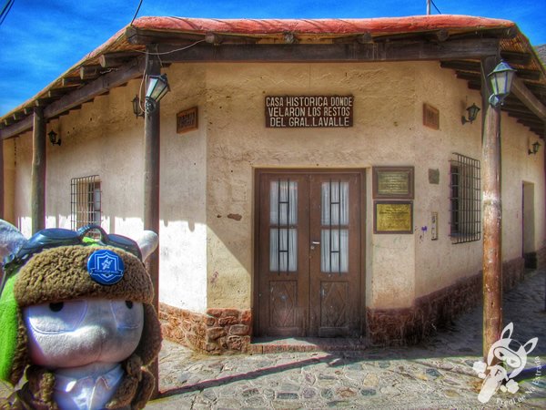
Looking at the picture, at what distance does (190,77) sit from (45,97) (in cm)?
308

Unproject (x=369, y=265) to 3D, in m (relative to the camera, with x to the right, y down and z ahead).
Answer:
(1.24, 0.78, 5.49)

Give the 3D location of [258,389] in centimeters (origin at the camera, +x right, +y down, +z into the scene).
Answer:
(-14, 185, 425)

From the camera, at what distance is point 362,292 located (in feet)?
18.3

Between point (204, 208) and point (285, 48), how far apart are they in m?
2.13

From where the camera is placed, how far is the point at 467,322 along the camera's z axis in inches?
255

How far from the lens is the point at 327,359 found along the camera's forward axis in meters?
5.02

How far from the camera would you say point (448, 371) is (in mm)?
4691

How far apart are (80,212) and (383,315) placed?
6384mm

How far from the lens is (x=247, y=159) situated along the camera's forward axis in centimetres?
539

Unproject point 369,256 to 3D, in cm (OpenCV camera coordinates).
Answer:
(124, 66, 548)

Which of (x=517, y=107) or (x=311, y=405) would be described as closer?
(x=311, y=405)

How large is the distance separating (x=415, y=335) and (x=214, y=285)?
271cm

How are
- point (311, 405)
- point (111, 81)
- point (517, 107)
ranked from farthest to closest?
point (517, 107), point (111, 81), point (311, 405)

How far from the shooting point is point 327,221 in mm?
5641

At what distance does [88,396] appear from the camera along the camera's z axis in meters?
1.96

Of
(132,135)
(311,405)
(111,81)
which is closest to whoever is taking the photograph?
(311,405)

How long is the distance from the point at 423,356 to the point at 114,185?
549 centimetres

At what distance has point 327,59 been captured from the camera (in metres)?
4.64

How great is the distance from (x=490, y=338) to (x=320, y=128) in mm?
3062

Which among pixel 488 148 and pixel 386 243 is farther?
pixel 386 243

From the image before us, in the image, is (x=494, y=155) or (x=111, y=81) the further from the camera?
(x=111, y=81)

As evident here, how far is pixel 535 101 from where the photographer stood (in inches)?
274
